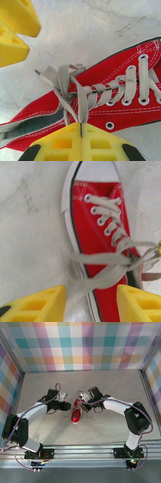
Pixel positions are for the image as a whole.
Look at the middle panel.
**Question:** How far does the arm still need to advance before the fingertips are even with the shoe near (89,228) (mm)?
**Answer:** 84 millimeters.

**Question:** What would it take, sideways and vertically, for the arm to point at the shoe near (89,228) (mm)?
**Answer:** 2 millimeters to the left and 17 millimeters up.

